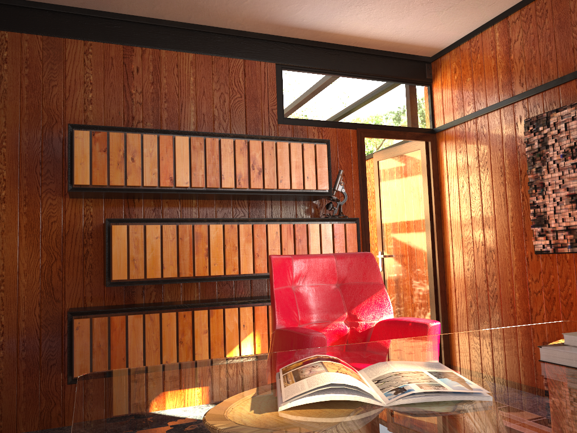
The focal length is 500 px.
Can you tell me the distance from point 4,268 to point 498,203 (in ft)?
10.5

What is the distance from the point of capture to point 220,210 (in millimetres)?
3417

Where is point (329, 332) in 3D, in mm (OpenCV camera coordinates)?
(202, 566, 2433)

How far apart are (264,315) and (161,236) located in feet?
2.62

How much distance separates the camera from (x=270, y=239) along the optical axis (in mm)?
3193

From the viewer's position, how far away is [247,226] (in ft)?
10.3

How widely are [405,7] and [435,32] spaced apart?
1.67 feet

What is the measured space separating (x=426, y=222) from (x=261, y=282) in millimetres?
1557

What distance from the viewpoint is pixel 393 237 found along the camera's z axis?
4.50 metres

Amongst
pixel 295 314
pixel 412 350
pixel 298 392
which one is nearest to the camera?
pixel 298 392

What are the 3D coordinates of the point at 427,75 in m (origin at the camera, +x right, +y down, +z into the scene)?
(1.16, -1.18, 4.17)

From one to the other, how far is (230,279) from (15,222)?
4.29 feet

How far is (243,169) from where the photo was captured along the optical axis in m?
3.17

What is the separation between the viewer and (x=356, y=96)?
3.93 meters

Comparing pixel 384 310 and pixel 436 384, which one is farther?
pixel 384 310

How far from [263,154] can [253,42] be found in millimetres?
950

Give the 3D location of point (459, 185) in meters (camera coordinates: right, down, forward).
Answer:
(1.33, -0.24, 3.88)

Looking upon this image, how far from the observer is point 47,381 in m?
2.94

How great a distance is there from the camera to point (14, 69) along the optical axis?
3032 millimetres

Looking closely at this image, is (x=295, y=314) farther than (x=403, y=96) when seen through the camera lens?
No

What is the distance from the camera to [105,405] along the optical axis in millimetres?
1054

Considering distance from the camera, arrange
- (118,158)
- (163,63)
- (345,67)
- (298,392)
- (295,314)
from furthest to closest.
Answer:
(345,67)
(163,63)
(118,158)
(295,314)
(298,392)

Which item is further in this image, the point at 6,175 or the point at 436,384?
the point at 6,175
